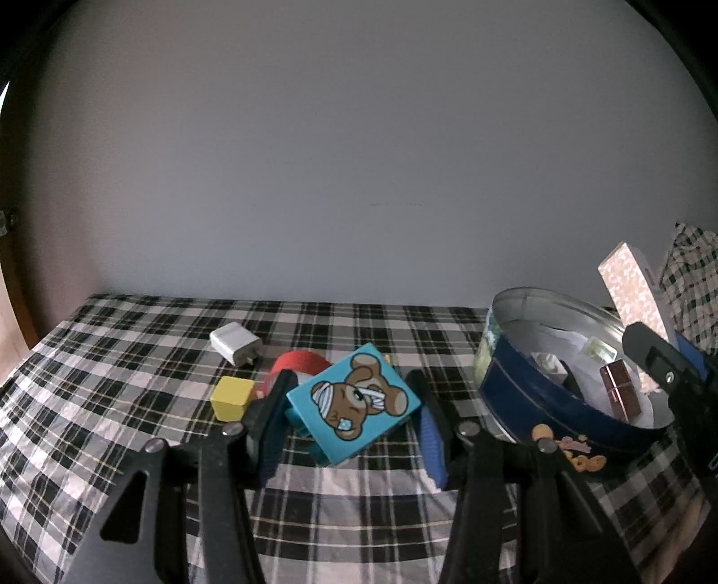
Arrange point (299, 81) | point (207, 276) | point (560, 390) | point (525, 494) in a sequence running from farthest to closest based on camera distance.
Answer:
1. point (207, 276)
2. point (299, 81)
3. point (560, 390)
4. point (525, 494)

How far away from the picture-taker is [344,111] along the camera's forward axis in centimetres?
26.9

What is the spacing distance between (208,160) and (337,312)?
272mm

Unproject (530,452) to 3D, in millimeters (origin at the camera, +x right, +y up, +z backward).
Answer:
(57, -45, -64)

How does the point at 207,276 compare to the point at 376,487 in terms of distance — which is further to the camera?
the point at 207,276

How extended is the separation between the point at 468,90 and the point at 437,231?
20.4 cm

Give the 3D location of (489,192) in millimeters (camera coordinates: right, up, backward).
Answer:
(188, 155, -316)

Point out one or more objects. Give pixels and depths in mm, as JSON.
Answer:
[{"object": "worktop", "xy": [135, 351], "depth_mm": 249}, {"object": "white charger", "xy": [234, 342], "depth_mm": 255}, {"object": "blue bear block", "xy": [355, 402], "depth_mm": 94}, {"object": "yellow cube", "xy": [232, 398], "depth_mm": 185}]

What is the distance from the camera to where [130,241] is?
33.0cm

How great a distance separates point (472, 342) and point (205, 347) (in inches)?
12.42

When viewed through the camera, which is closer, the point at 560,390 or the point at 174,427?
the point at 560,390

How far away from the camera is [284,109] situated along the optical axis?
0.870 ft

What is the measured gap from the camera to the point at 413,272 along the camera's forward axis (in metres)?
0.37

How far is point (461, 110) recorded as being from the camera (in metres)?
0.26

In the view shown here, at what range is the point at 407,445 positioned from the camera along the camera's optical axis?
18.8 centimetres

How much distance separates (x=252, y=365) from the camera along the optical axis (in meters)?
0.25

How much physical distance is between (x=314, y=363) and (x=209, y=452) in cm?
12.9

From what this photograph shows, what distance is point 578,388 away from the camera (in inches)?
7.52
